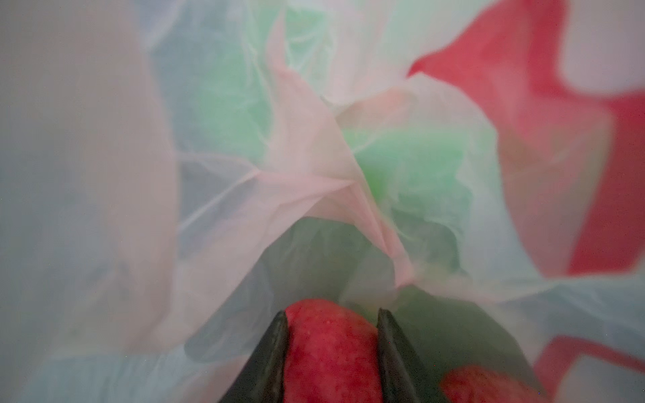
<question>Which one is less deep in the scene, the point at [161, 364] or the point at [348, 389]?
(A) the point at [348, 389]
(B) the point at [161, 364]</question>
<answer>A</answer>
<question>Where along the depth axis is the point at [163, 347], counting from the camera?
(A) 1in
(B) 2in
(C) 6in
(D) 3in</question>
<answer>C</answer>
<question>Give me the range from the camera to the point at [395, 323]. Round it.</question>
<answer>3in.</answer>
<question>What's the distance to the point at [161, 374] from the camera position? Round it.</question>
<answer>6in.</answer>
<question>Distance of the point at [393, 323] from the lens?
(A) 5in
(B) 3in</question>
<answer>B</answer>
